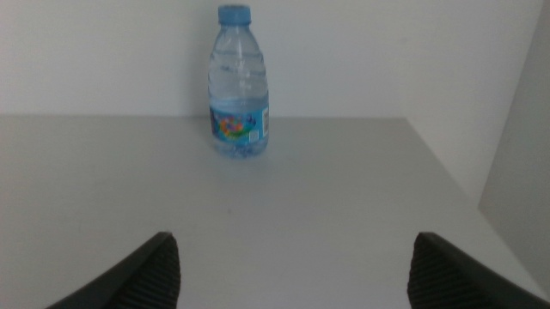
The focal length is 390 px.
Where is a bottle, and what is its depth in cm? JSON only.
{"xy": [237, 81], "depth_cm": 39.9}
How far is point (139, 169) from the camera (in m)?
0.417
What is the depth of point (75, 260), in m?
0.302
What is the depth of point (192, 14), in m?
0.475
